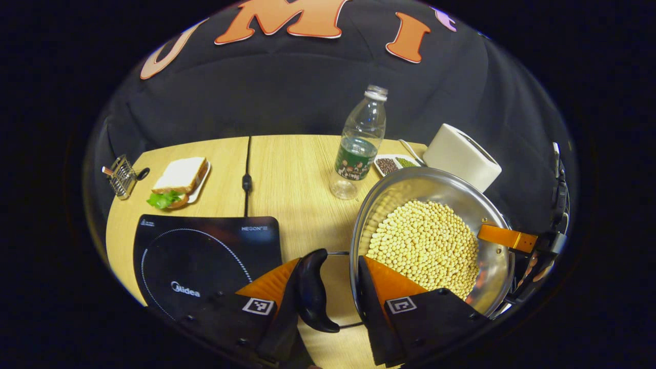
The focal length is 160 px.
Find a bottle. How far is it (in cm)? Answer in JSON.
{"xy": [363, 134], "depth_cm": 21.9}
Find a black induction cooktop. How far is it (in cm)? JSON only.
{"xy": [201, 257], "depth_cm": 14.3}
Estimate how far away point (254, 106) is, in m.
0.368
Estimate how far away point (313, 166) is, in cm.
38.5
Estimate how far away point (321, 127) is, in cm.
47.9
